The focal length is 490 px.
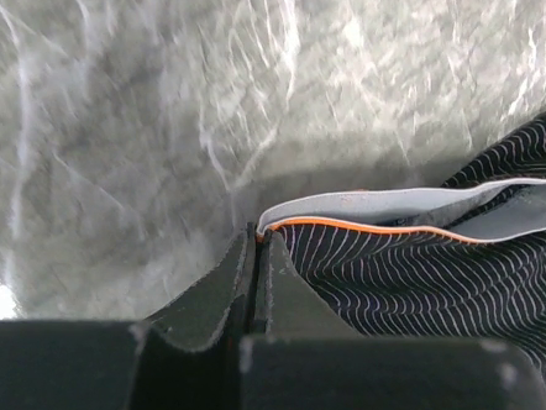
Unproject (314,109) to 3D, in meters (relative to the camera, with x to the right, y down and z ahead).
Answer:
(0.016, -0.037, 0.183)

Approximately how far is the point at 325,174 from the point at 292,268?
0.295 feet

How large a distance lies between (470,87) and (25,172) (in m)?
0.18

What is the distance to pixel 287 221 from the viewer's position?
0.18 meters

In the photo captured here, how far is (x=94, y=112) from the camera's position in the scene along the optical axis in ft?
0.49

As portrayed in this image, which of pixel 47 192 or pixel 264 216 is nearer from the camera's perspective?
pixel 47 192

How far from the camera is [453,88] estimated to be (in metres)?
0.21

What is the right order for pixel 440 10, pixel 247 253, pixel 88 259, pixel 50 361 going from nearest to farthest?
pixel 50 361 < pixel 247 253 < pixel 88 259 < pixel 440 10

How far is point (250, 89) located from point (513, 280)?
180 mm

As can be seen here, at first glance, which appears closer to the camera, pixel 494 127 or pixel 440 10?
pixel 440 10

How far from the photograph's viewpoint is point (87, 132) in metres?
0.15

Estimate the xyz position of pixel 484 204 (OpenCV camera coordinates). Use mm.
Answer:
(105, 0, 237)

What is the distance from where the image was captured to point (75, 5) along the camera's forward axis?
13.8 centimetres

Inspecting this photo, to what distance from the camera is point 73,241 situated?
158 mm

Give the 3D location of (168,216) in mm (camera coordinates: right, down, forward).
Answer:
(-36, 4, 170)

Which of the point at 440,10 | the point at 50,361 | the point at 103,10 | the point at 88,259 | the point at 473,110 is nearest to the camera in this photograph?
the point at 50,361

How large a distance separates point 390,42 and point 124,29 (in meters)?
0.10

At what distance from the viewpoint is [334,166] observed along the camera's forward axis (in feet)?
0.64

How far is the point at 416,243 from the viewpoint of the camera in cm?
22.0

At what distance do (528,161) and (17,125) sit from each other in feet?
0.75

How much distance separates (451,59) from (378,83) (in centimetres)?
4.0

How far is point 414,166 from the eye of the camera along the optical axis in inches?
8.45
